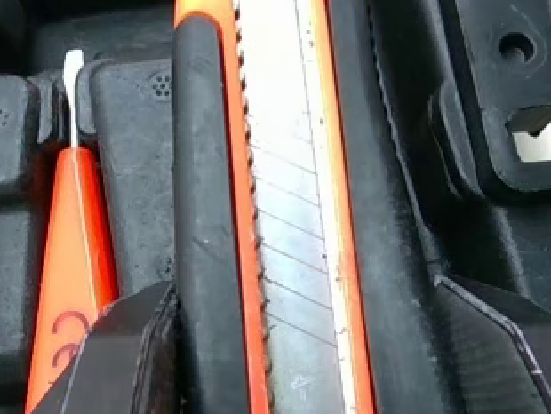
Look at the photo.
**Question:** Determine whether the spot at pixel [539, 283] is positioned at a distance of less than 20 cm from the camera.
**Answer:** Yes.

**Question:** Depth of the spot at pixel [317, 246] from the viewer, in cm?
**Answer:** 9.3 cm.

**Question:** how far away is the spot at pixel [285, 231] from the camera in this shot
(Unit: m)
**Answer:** 0.094 m.

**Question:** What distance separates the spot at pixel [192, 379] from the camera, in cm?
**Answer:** 8.6 cm.

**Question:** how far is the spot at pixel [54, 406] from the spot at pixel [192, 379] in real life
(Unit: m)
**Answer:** 0.021 m.

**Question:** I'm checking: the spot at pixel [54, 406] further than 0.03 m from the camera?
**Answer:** Yes.

